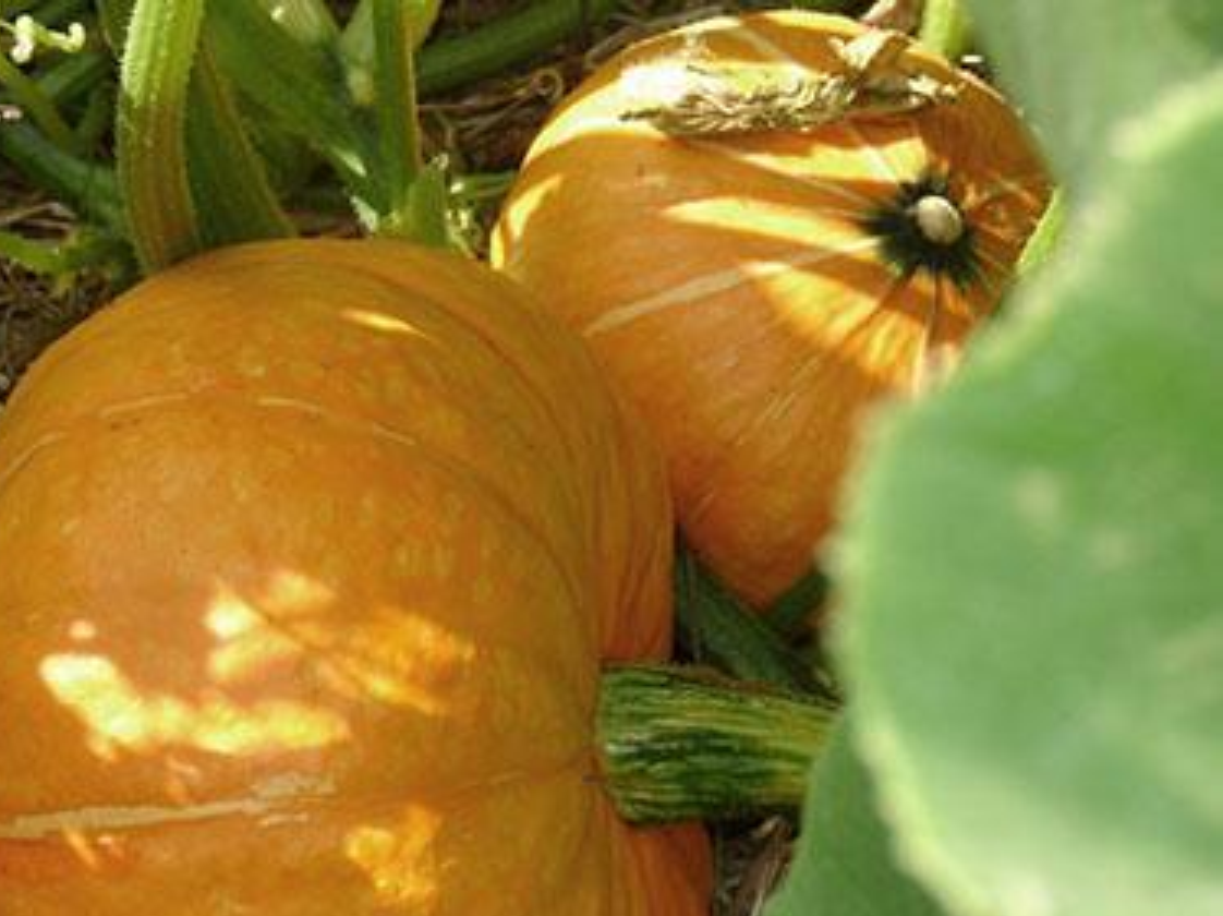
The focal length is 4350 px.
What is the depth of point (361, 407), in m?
1.220
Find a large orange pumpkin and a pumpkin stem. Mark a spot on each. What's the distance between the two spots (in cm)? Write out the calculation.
Large orange pumpkin: pixel (773, 256), depth ≈ 136.0 cm
Pumpkin stem: pixel (704, 744), depth ≈ 127.0 cm
Offset in the image plane ≈ 15.3 cm
Depth offset = 136.0 − 127.0 = 9.0 cm
Total distance = √(offset in the image plane² + depth offset²) = √(15.3² + 9.0²) = 17.8 cm
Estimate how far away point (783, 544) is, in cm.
138.2
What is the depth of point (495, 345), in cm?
127.5
